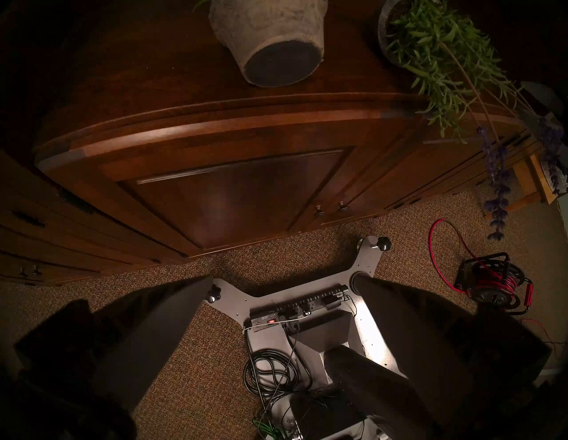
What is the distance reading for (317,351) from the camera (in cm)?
65.2

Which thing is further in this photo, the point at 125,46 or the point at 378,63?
the point at 378,63

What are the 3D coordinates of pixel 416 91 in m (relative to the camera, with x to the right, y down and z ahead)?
(0.160, -0.156, 0.229)

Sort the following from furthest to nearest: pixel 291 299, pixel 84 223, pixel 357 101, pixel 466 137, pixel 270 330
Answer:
pixel 291 299, pixel 270 330, pixel 466 137, pixel 84 223, pixel 357 101

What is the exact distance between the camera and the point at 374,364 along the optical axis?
0.518 meters

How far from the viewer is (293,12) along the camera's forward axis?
0.398 ft

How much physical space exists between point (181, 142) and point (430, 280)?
4.017 feet

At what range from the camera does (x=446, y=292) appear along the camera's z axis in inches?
39.55

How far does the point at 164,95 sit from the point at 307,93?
13.0 centimetres

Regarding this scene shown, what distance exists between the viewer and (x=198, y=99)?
6.86 inches

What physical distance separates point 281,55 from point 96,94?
174 millimetres

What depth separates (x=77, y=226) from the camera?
0.875 ft

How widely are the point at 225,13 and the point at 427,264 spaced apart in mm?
1240

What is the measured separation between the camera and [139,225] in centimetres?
34.2

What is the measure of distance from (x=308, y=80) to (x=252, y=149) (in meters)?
0.089

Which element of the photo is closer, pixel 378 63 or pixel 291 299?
pixel 378 63

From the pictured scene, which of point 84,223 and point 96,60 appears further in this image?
point 84,223

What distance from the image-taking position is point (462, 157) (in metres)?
0.450

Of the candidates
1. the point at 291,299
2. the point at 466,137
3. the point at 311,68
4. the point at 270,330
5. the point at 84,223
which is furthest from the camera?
the point at 291,299

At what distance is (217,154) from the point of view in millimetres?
217

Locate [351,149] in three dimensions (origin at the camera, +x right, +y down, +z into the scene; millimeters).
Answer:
(92, -96, 282)

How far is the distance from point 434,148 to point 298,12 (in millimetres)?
343

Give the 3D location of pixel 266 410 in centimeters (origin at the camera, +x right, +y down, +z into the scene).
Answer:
(-5.8, 64.6, 64.4)
